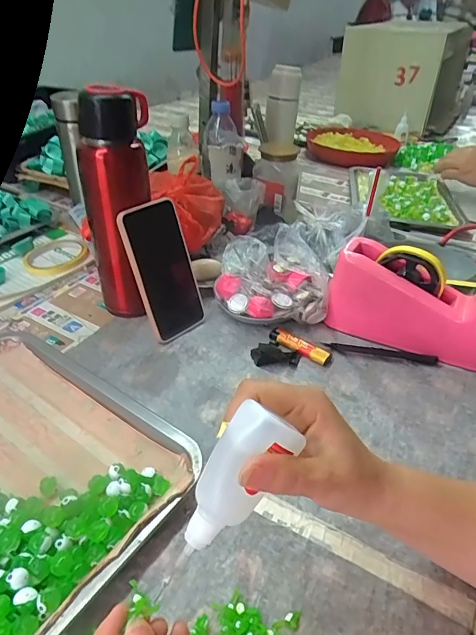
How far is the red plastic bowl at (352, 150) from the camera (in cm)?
117.4
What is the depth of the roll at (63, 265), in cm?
68.9
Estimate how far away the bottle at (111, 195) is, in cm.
52.6
